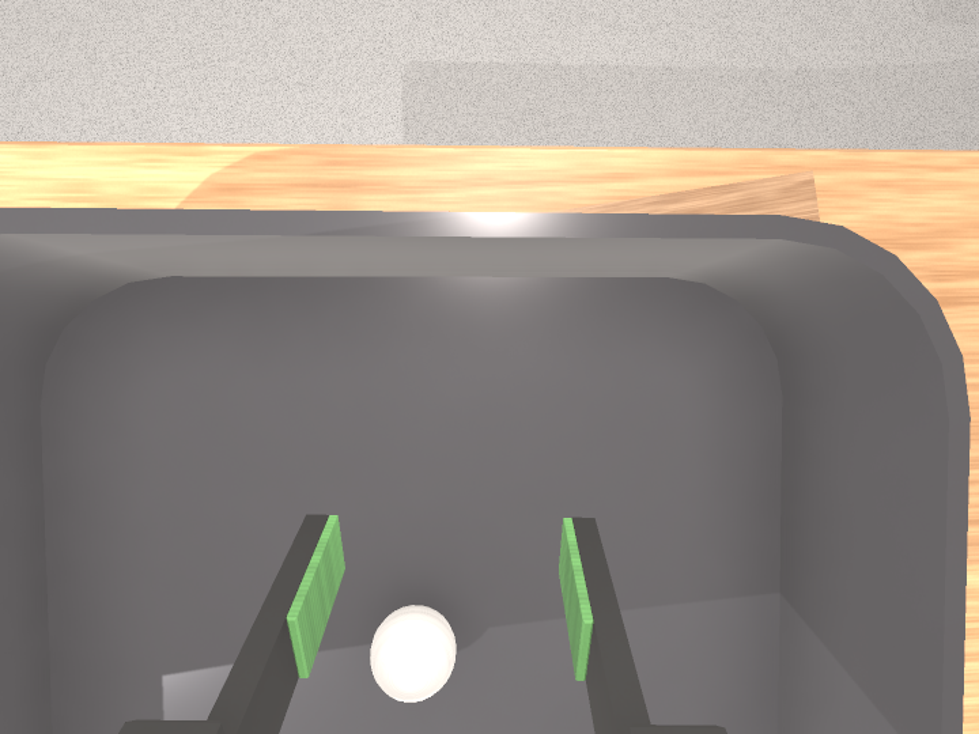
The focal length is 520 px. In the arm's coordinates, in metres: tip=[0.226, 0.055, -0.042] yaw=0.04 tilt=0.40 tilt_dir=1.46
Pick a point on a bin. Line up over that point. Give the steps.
Bin: pixel (462, 460)
Going straight down, the gripper lands at: (452, 493)
Gap right in the image ≈ 0.004 m
Gap up in the image ≈ 0.013 m
Image right, in the arm's axes = (cos(yaw), sin(yaw)) = (cos(0.04), sin(0.04)) = (0.999, 0.040)
Image up, in the arm's axes = (-sin(yaw), cos(yaw)) = (-0.040, 0.999)
Move = gap right × image right + gap up × image up = 0.004 × (0.999, 0.040) + 0.013 × (-0.040, 0.999) = (0.003, 0.013) m
Goal = tip + move = (0.226, 0.055) + (0.003, 0.013) = (0.229, 0.068) m
Distance to move = √(0.003² + 0.013²) = 0.013 m
Lined up to begin with (within 0.02 m)? 0.013 < 0.02, so yes
